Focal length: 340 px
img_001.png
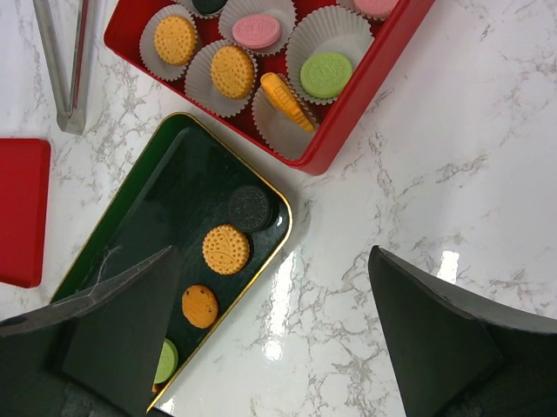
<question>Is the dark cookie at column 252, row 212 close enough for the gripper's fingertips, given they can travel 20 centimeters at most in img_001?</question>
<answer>Yep.</answer>
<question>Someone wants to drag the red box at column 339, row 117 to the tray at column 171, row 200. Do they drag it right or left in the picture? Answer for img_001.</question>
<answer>Left.</answer>
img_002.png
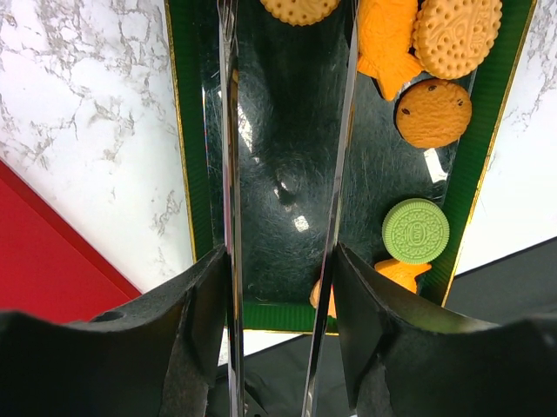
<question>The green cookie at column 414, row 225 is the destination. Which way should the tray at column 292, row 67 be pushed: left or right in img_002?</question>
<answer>Right.</answer>
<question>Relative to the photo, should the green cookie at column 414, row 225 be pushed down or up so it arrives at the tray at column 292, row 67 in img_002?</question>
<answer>Up.</answer>
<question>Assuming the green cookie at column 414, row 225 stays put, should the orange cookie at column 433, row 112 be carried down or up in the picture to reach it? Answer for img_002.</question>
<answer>Down.</answer>
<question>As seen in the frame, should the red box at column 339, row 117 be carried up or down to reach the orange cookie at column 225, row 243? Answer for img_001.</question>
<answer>Down.</answer>
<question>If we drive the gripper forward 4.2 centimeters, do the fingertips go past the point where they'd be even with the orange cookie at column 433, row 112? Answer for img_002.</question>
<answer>Nope.</answer>
